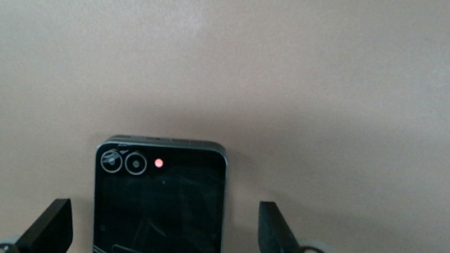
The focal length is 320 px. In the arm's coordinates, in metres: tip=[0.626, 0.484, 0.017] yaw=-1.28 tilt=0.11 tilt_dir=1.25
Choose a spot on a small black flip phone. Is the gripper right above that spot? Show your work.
Small black flip phone: pixel (158, 211)
Going straight down, the gripper lands at: (170, 203)
Gap right in the image ≈ -0.006 m
Gap up in the image ≈ -0.005 m
Image right, in the arm's axes = (cos(yaw), sin(yaw)) = (cos(-1.28), sin(-1.28)) = (0.287, -0.958)
Image up, in the arm's axes = (-sin(yaw), cos(yaw)) = (0.958, 0.287)
Move = gap right * image right + gap up * image up = -0.006 * (0.287, -0.958) + (-0.005) * (0.958, 0.287) = (-0.007, 0.004) m
New position = tip + move = (0.626, 0.484) + (-0.007, 0.004) = (0.619, 0.488) m
Distance to move = sqrt((-0.007)^2 + 0.004^2) = 0.008 m
Lined up (within 0.02 m)? 0.008 < 0.02, so yes
